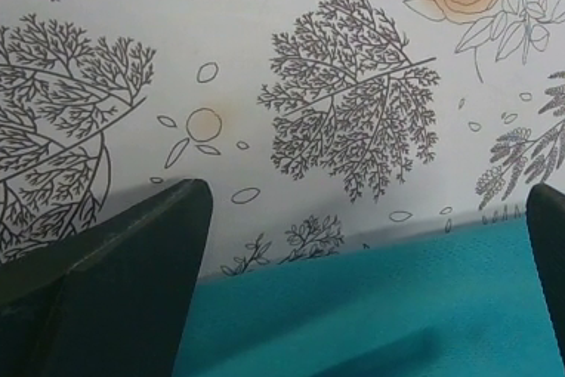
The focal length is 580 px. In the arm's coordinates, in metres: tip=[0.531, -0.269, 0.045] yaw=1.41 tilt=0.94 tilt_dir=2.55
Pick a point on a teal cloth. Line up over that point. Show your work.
Teal cloth: at (395, 357)
Spot straight below the gripper: (323, 182)
Offset right in the picture ≈ 0.020 m
Offset up in the picture ≈ -0.054 m
Picture right, in the arm's axes = (cos(yaw), sin(yaw)) = (cos(1.41), sin(1.41)) = (0.160, 0.987)
Picture up, in the arm's axes = (-sin(yaw), cos(yaw)) = (-0.987, 0.160)
Move = offset right × picture right + offset up × picture up = 0.020 × (0.160, 0.987) + (-0.054) × (-0.987, 0.160) = (0.056, 0.011) m
Target = tip + move = (0.531, -0.269) + (0.056, 0.011) = (0.587, -0.258) m
Length of the move = √(0.056² + 0.011²) = 0.057 m
Lined up before moving (within 0.02 m)? 0.057 ≥ 0.02, so no
